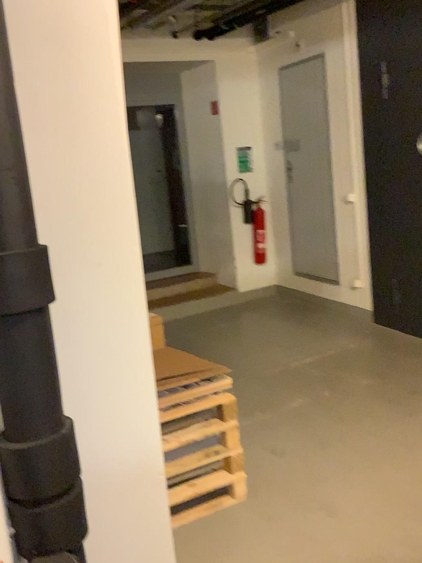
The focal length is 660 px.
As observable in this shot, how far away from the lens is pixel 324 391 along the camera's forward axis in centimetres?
434

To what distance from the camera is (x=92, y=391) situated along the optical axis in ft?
6.61

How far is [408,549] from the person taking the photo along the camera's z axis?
2.62m

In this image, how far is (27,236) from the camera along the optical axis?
162 centimetres

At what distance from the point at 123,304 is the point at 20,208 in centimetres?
48

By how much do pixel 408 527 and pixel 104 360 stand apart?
1.58 metres

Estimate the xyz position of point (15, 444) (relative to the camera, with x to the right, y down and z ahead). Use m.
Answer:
(-0.49, 0.41, 1.66)

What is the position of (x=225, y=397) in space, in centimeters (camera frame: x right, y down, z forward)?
(7, 53, 305)

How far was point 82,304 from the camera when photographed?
1.95 meters

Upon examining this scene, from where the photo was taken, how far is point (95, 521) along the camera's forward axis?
2106 mm

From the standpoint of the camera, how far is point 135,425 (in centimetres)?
206

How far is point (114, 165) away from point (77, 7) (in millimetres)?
438

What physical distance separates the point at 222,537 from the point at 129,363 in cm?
121

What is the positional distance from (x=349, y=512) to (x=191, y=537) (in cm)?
70

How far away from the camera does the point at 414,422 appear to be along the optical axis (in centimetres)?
375

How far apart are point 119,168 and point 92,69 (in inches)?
11.3

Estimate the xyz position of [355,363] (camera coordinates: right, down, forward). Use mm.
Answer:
(1056, 599, 4829)

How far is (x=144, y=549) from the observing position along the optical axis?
85.4 inches
